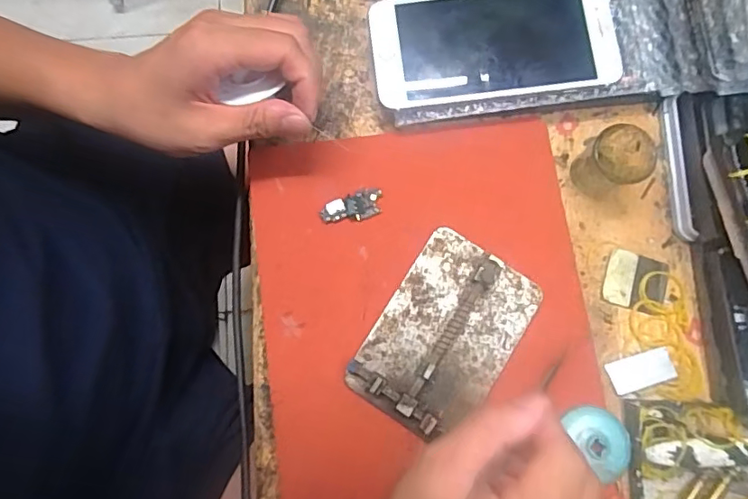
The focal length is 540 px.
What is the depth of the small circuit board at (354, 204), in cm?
35.3
